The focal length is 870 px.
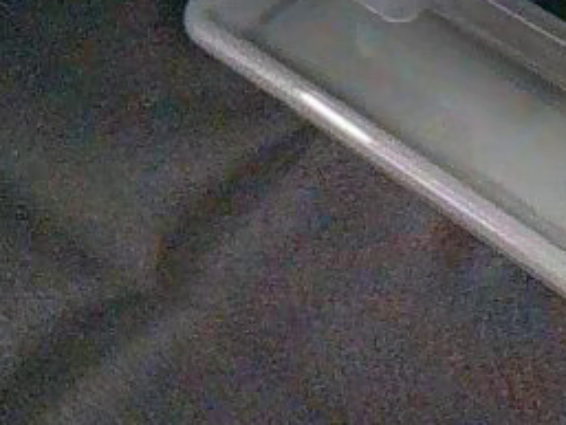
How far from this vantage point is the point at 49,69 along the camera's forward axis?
0.270 meters

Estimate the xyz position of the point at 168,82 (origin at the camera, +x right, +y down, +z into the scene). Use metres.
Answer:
(-0.032, -0.037, 0.263)

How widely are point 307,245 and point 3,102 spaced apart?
101 mm

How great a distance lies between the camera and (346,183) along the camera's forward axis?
0.782 ft

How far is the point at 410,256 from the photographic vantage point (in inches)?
8.87

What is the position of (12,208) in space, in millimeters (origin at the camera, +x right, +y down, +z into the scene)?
(-73, 0, 249)

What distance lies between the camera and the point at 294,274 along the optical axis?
228mm

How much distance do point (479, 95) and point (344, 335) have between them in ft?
0.255

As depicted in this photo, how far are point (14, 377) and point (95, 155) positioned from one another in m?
0.066

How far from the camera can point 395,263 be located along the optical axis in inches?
8.85

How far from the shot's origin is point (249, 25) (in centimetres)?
25.6

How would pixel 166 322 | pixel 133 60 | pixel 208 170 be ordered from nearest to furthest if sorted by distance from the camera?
pixel 166 322 → pixel 208 170 → pixel 133 60

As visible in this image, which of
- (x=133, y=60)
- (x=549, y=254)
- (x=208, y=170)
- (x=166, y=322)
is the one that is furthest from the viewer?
(x=133, y=60)

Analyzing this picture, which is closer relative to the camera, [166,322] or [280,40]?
[166,322]

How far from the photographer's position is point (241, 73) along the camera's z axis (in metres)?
0.244

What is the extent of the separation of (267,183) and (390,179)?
0.034 meters

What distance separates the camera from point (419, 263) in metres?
0.224

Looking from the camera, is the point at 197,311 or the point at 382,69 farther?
the point at 382,69

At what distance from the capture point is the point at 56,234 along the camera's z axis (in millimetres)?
243

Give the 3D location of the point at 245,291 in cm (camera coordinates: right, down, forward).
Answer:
(-0.9, 2.1, 22.7)

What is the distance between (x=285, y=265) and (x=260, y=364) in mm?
28

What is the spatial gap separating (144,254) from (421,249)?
2.89 inches

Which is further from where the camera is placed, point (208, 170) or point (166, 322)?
point (208, 170)
